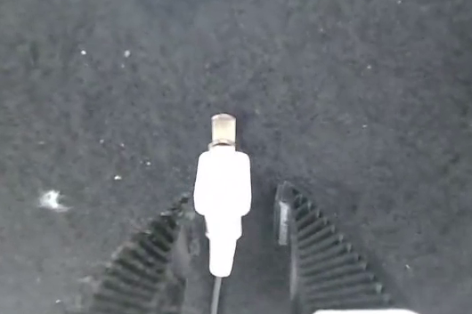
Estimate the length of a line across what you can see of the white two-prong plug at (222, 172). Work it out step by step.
Real size ≈ 4.8 cm
Opposite edges: (222, 114), (222, 277)
Size in the image = 277 - 114 = 163 px
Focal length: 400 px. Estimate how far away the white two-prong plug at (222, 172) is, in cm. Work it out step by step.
Distance from the camera = focal length · real size / size in the image = 400 · 4.8 / 163 = 11.8 cm
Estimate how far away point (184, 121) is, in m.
0.114
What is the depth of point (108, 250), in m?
0.128
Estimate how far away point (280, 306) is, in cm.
14.1
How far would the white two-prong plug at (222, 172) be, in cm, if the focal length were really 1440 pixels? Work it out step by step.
Distance from the camera = focal length · real size / size in the image = 1440 · 4.8 / 163 = 42.4 cm
